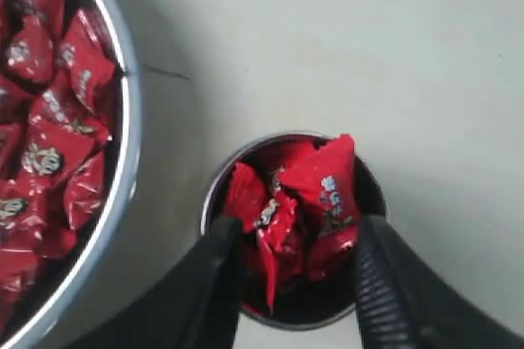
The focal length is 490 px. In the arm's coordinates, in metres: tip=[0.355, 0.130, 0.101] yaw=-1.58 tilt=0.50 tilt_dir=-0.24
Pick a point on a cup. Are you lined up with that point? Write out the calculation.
Cup: at (297, 324)
Where the gripper would land: (283, 231)
Gap right in the image ≈ 0.005 m
Gap up in the image ≈ -0.031 m
Image right, in the arm's axes = (cos(yaw), sin(yaw)) = (cos(-1.58), sin(-1.58)) = (-0.009, -1.000)
Image up, in the arm's axes = (-sin(yaw), cos(yaw)) = (1.000, -0.009)
Move = gap right × image right + gap up × image up = 0.005 × (-0.009, -1.000) + (-0.031) × (1.000, -0.009) = (-0.031, -0.005) m
New position = tip + move = (0.355, 0.130) + (-0.031, -0.005) = (0.324, 0.125) m
Length of the move = √((-0.031)² + (-0.005)²) = 0.031 m
Lined up (within 0.02 m)? 0.031 ≥ 0.02, so no
